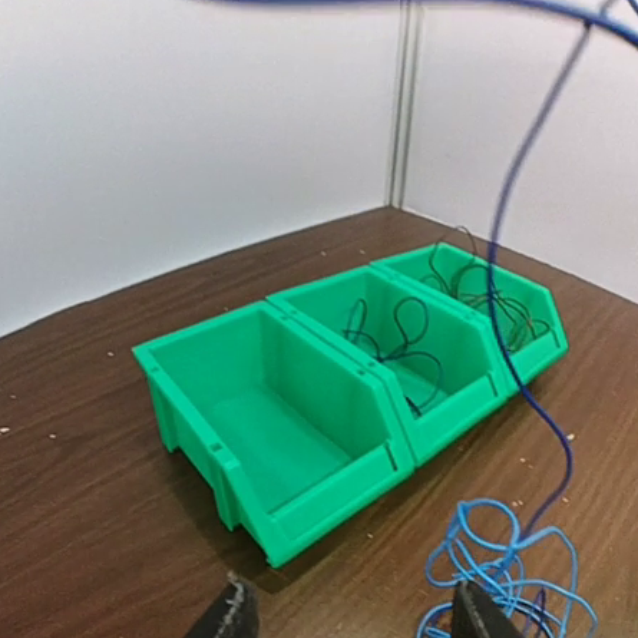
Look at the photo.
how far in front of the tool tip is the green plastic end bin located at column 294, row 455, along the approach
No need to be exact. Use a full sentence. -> The fingertips would draw level with the green plastic end bin located at column 294, row 455 after a forward move of 232 mm.
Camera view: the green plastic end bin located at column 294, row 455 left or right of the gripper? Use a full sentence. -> From the hand's current position, the green plastic end bin located at column 294, row 455 is to the left.
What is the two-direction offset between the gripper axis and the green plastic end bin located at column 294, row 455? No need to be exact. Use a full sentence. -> The gripper should go 44 mm to the left and 131 mm down.
